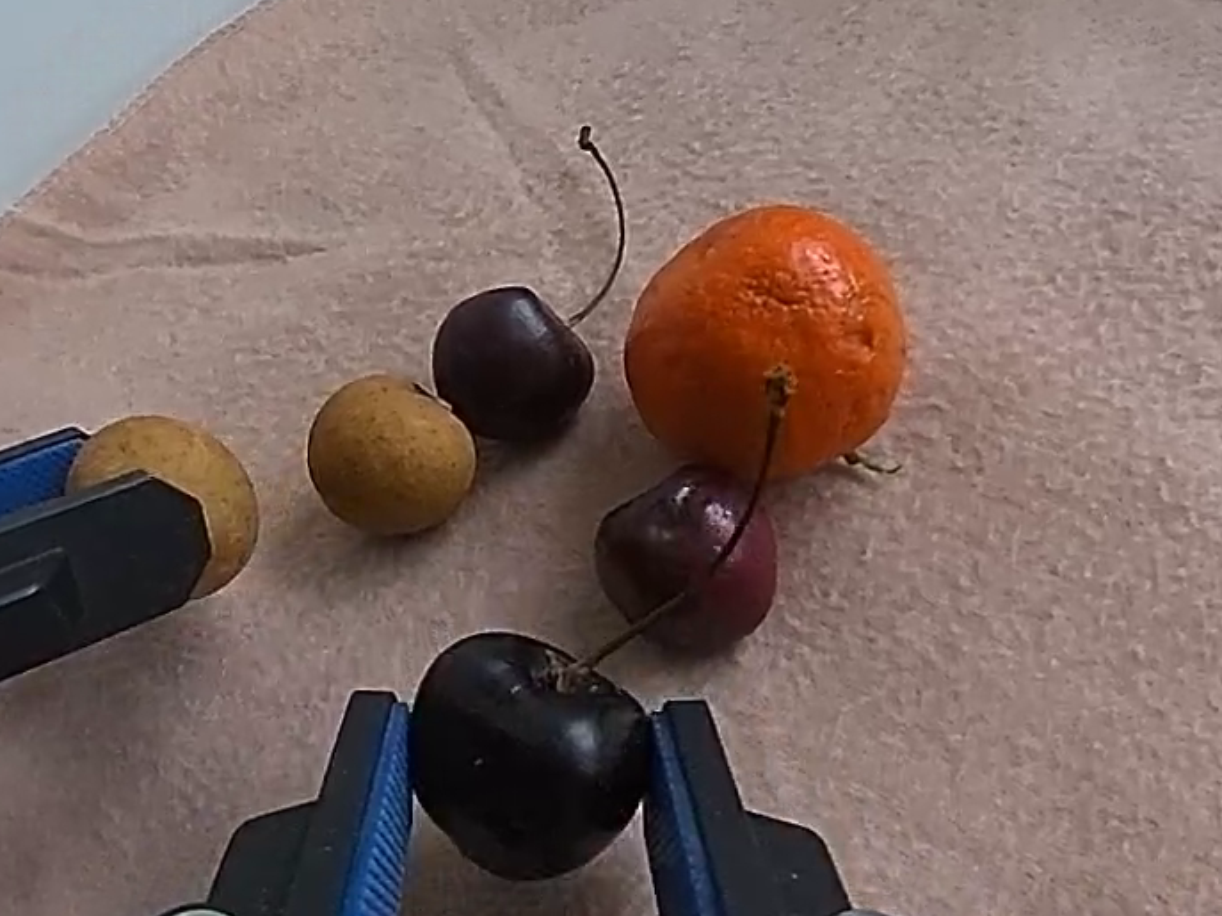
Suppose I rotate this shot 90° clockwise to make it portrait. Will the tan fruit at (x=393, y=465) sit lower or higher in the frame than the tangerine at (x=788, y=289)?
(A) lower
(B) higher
B
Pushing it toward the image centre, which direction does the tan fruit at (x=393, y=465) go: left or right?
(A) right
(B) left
A
